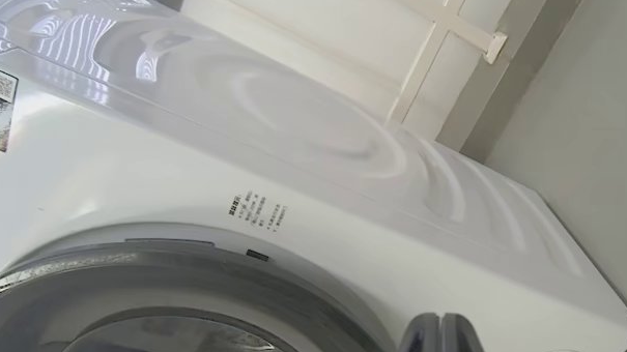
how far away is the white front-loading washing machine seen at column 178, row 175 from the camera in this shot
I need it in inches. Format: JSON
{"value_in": 18.1}
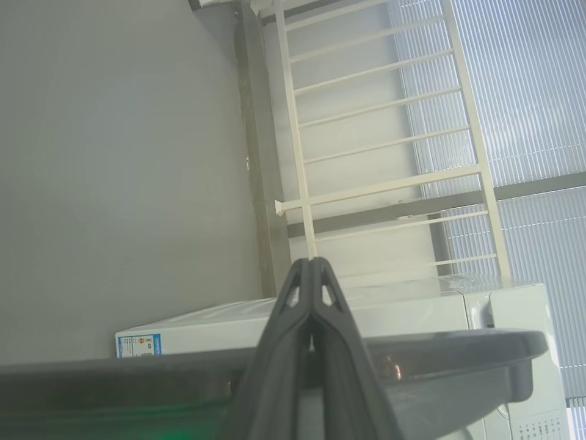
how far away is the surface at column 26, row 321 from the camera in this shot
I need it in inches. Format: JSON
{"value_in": 18.9}
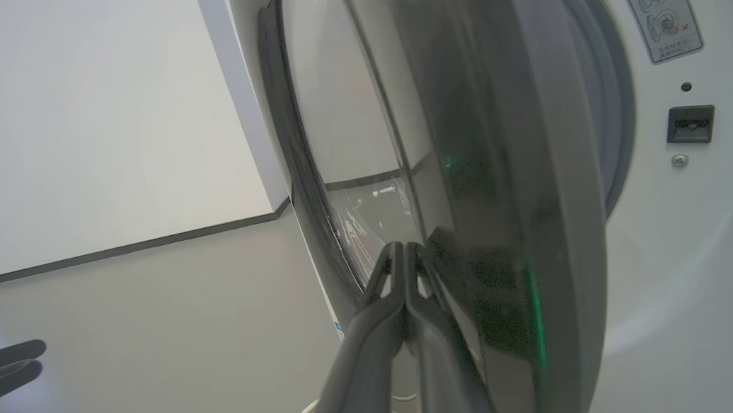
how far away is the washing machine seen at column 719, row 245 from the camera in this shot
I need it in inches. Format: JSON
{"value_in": 6.9}
